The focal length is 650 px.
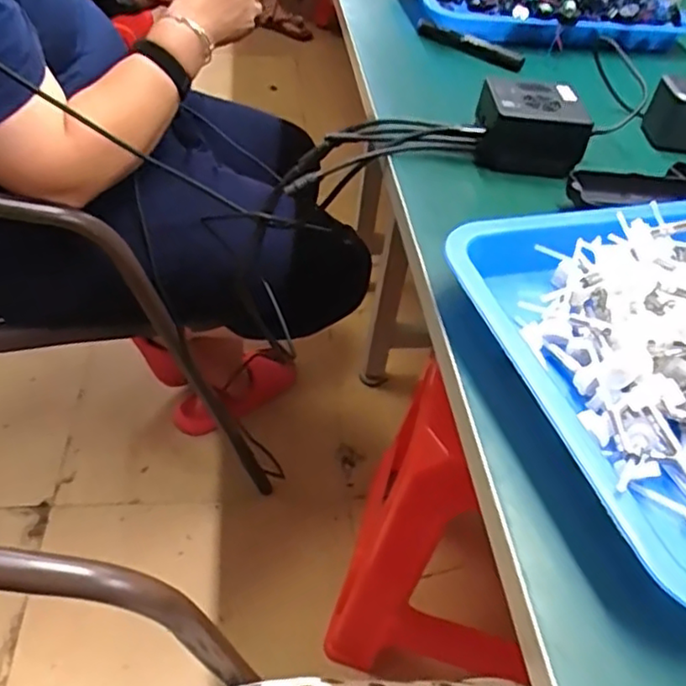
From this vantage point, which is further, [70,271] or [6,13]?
[70,271]

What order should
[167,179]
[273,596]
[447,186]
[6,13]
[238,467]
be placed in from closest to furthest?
[447,186] < [6,13] < [167,179] < [273,596] < [238,467]

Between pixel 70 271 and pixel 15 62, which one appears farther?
pixel 70 271

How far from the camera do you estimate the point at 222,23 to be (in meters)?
0.74

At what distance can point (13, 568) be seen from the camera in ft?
1.23

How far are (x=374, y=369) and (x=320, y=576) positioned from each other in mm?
454

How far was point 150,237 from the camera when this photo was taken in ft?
2.63

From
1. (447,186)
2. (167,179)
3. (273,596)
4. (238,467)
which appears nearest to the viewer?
(447,186)

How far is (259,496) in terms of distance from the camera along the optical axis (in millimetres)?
1156

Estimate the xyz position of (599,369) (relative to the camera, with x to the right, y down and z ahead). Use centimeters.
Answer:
(13.2, 1.4, 33.5)

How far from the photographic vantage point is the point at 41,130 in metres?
0.62

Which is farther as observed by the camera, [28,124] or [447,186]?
[28,124]

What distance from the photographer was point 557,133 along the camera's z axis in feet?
1.69

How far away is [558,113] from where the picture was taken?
1.668ft

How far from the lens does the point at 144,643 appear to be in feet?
3.33

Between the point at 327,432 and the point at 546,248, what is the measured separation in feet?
3.02

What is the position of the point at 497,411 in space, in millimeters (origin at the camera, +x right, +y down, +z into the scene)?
(82, 37, 345)

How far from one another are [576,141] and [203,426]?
925mm

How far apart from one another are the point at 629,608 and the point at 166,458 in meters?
1.03

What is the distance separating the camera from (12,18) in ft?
1.89

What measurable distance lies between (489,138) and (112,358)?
1010 mm

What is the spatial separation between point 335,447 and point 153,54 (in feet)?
2.57

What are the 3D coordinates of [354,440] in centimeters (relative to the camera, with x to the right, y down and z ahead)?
(2.3, 19.2, 127.9)
